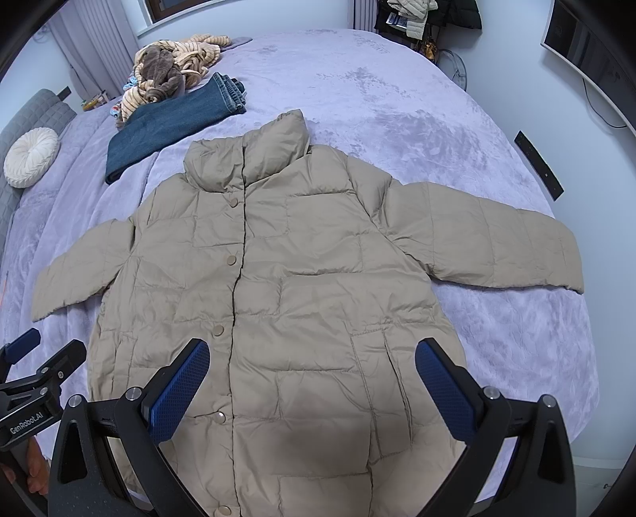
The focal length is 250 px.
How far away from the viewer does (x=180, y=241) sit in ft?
1.130

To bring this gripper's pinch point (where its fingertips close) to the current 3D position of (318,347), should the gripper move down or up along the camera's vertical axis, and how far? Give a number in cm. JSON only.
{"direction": "down", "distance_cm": 4.3}

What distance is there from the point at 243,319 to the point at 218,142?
32.0 centimetres

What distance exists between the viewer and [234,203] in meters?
0.359

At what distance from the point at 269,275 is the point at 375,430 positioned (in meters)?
0.221

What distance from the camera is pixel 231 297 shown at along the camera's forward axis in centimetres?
28.4

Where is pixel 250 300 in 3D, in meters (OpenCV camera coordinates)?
(-0.071, 0.035, 0.284)

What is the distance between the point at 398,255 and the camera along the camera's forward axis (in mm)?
293

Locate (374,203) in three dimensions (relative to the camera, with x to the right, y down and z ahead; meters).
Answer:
(0.091, -0.097, 0.326)

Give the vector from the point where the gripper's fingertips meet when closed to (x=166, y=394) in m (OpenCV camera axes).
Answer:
(-0.052, 0.007, -0.061)

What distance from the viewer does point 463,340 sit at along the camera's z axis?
260 millimetres

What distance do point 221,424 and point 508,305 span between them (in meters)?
0.407

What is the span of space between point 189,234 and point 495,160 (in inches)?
23.88

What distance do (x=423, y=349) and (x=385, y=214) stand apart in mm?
251

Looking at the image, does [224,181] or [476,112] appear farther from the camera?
[476,112]

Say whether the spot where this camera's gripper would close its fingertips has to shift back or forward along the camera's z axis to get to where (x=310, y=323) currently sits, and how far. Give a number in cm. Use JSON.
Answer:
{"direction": "forward", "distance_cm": 13.3}

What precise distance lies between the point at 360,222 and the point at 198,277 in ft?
0.772

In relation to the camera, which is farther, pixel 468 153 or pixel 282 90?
pixel 282 90

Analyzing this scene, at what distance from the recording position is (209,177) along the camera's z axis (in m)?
0.353

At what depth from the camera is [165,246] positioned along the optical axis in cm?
34.1

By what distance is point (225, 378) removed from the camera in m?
0.240

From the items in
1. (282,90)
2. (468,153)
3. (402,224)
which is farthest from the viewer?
(282,90)

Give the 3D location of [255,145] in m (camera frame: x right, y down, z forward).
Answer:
(-0.087, -0.202, 0.347)

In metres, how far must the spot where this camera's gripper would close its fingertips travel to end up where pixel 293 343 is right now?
0.129

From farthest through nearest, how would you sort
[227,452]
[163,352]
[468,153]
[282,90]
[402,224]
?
1. [282,90]
2. [468,153]
3. [402,224]
4. [163,352]
5. [227,452]

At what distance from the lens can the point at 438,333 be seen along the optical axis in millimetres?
251
